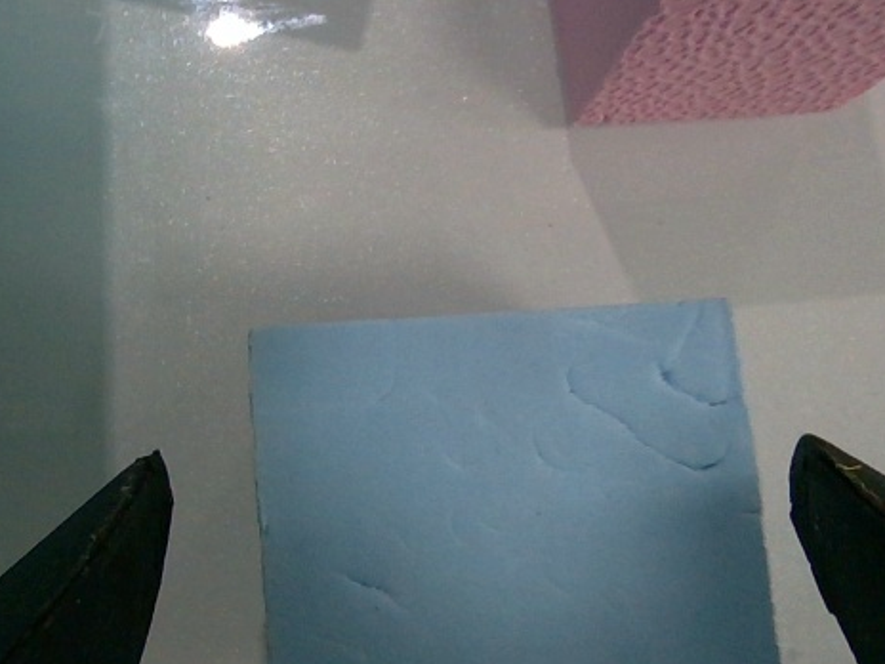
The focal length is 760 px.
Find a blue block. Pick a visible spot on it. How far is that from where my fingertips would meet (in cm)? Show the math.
Where the fingertips would meet: pixel (457, 444), depth ~ 10.2 cm
Blue block: pixel (512, 500), depth ~ 8.9 cm
Forward = object depth - fingertip depth = 8.9 - 10.2 = -1.3 cm
Right of the fingertips ~ 0.5 cm
Down from the fingertips ~ 0.4 cm
Distance = sqrt(forward**2 + right**2 + down**2) = sqrt((-1.3)**2 + 0.5**2 + 0.4**2) = 1.4 cm
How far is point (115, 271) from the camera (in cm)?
15.5
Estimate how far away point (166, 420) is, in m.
0.149
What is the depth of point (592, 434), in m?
0.091
